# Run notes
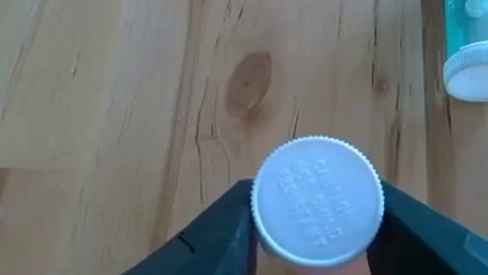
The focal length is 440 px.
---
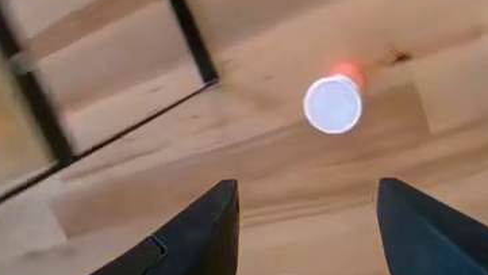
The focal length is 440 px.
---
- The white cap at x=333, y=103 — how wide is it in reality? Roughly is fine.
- 26 millimetres
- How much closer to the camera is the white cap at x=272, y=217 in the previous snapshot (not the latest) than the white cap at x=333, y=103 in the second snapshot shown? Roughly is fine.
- 119 millimetres
